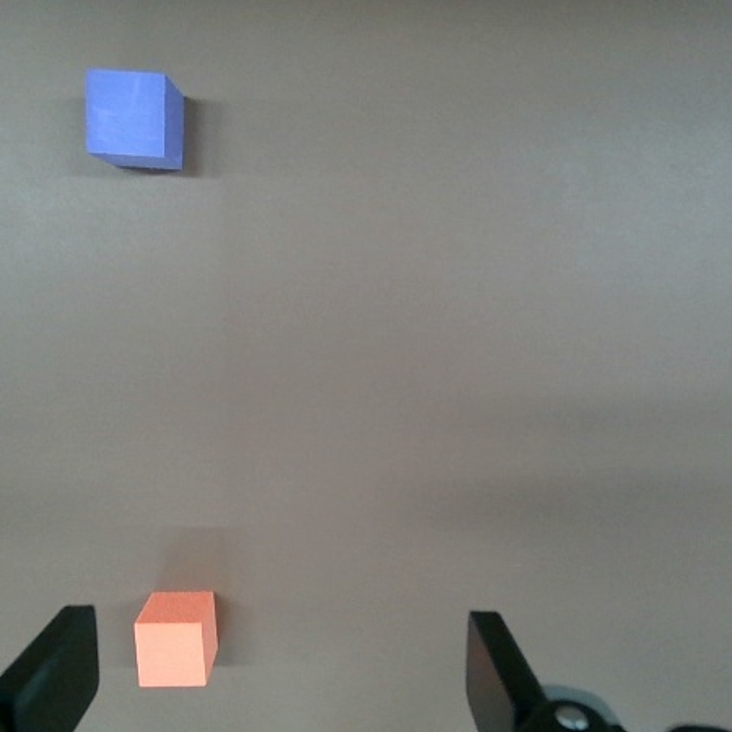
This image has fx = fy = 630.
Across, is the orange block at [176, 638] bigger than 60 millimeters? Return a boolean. True
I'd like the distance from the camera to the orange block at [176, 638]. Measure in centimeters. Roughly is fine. 55 centimeters, roughly.
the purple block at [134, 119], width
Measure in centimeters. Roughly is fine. 8 centimeters or so.
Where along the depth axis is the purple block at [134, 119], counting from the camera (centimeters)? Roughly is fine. 47 centimeters or so.
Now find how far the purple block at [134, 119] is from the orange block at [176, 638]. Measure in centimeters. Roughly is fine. Approximately 43 centimeters.
